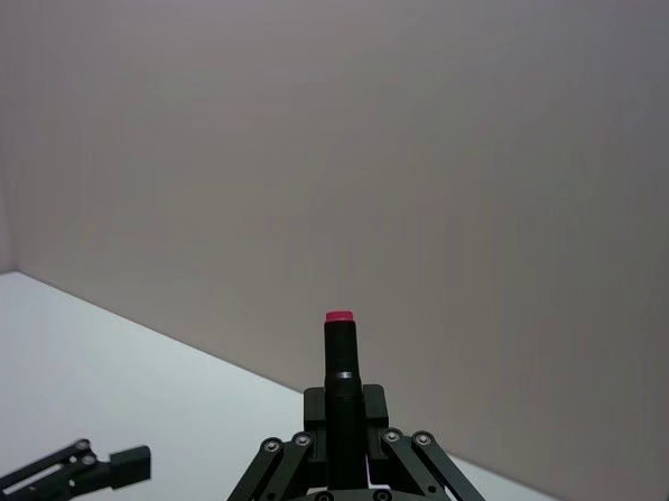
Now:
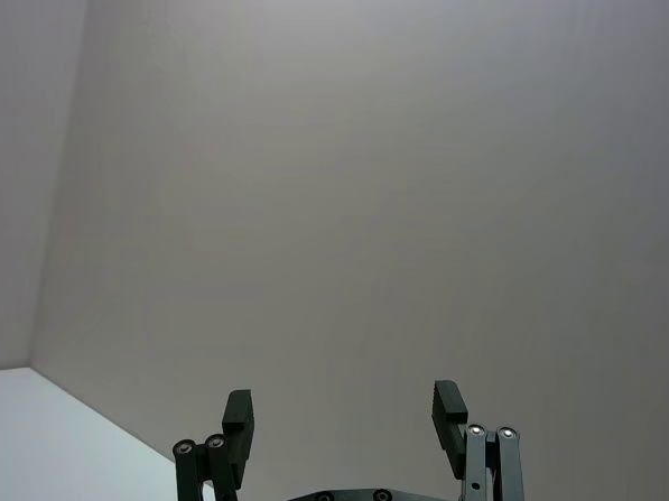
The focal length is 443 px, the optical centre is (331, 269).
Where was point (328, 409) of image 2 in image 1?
[328, 279]
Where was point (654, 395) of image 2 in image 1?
[646, 233]
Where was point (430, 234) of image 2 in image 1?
[421, 88]
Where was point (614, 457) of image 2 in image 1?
[603, 294]
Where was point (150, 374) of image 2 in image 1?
[144, 266]
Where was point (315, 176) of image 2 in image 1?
[286, 30]
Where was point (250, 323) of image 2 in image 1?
[237, 203]
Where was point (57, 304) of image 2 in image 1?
[28, 206]
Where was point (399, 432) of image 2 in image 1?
[399, 292]
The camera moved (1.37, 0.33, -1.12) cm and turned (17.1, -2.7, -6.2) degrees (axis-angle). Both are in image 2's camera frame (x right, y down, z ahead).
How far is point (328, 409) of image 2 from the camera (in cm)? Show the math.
Match in image 1: (328, 279)
Lens distortion: small
Without the rotation = (328, 279) rotated by (-17.1, 2.7, 6.2) degrees = (341, 417)
Parallax in x = 341 - 328 = 13 px
Pixels from centre = 341 - 331 = 10 px
Depth = (focal length * move right - pixels from centre * move ahead) / parallax = (443 * 1.37 - 10 * (-1.12)) / 13 = (606.91 - (-11.2)) / 13 = 618.11 / 13 = 47.5 cm
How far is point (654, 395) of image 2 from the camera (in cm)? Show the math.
Match in image 1: (646, 233)
Lens distortion: small
Without the rotation = (646, 233) rotated by (-17.1, 2.7, 6.2) degrees = (685, 406)
Parallax in x = 685 - 654 = 31 px
Pixels from centre = 685 - 331 = 354 px
Depth = (focal length * move right - pixels from centre * move ahead) / parallax = (443 * 1.37 - 354 * (-1.12)) / 31 = (606.91 - (-396.48)) / 31 = 1003.39 / 31 = 32.4 cm
